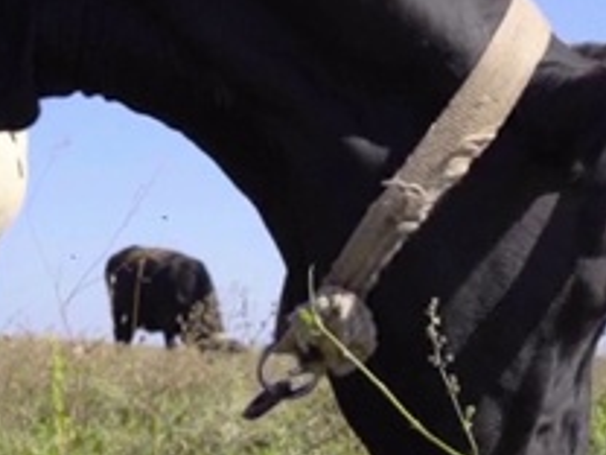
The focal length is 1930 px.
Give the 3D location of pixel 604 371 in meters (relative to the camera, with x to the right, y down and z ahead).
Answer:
(1.48, 0.71, 9.42)

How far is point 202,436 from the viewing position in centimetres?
607

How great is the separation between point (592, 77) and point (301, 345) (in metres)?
0.74

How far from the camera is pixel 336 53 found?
3.48 m

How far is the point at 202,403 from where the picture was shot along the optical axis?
22.9ft

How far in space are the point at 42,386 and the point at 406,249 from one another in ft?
16.4

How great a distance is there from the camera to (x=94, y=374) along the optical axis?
7908 millimetres

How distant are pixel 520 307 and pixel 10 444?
2.76 m

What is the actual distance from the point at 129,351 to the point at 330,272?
6008mm

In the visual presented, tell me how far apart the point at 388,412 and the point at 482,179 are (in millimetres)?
473

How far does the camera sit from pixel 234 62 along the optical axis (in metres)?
3.49

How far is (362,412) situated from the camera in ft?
12.0

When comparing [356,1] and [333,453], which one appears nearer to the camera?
[356,1]

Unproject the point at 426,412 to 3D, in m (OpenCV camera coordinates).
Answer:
(0.23, 0.34, 3.54)

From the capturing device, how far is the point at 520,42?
357cm

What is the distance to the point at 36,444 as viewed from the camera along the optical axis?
236 inches

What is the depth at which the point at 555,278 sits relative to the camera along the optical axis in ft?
11.8

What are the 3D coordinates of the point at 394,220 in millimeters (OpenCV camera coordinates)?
(160, -13, 3375)

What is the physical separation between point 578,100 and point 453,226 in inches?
12.7

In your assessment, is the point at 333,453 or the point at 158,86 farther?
the point at 333,453
